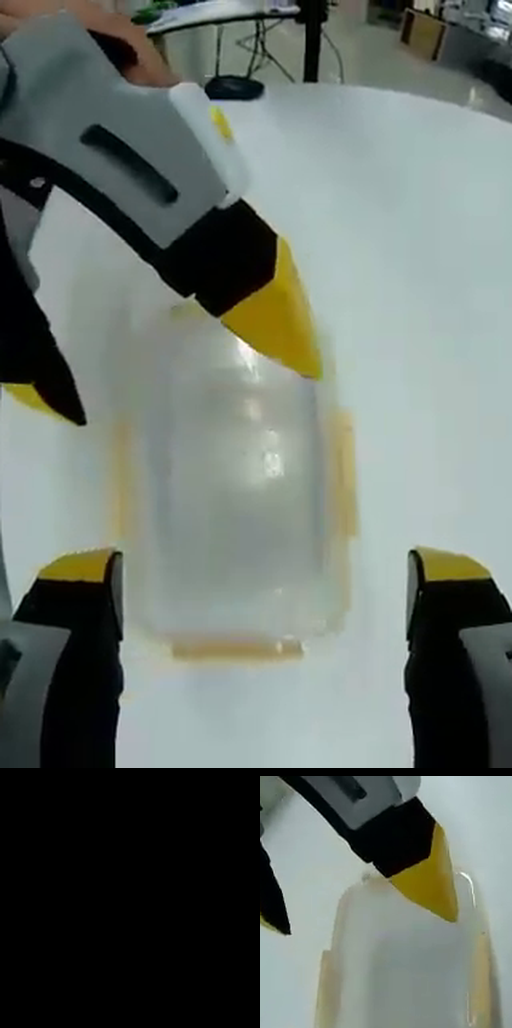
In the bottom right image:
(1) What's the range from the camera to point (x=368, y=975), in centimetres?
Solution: 24.5 cm
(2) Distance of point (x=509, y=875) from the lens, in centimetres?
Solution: 22.7 cm
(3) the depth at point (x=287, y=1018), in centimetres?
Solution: 26.5 cm
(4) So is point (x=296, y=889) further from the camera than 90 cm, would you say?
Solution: nope
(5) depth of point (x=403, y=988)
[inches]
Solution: 8.8 in
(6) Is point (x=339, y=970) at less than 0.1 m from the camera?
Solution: nope
